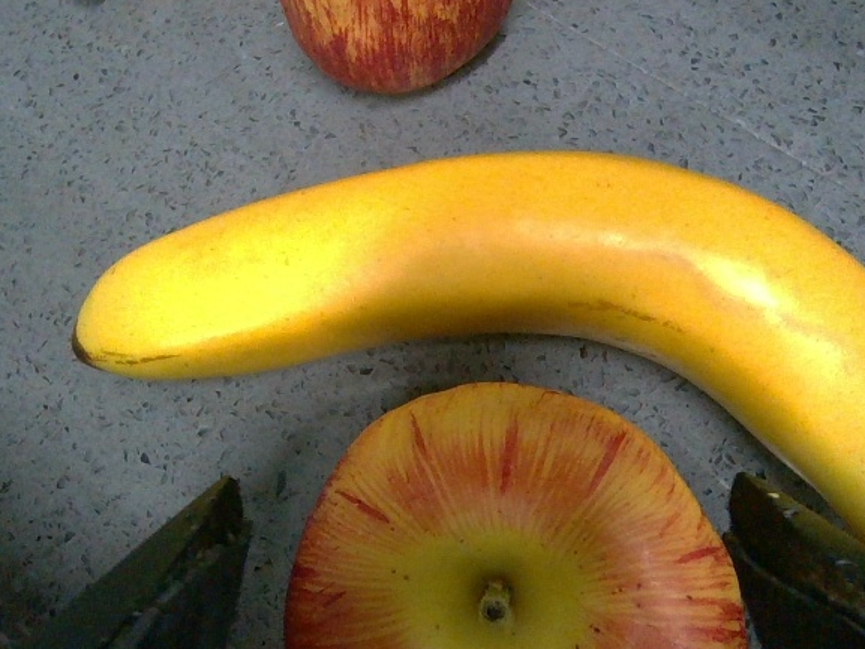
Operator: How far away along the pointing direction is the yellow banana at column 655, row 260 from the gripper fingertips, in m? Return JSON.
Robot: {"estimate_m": 0.031}
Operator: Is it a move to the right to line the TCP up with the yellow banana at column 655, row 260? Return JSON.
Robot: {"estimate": true}
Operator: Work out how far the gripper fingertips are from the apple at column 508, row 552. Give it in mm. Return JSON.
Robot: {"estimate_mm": 24}
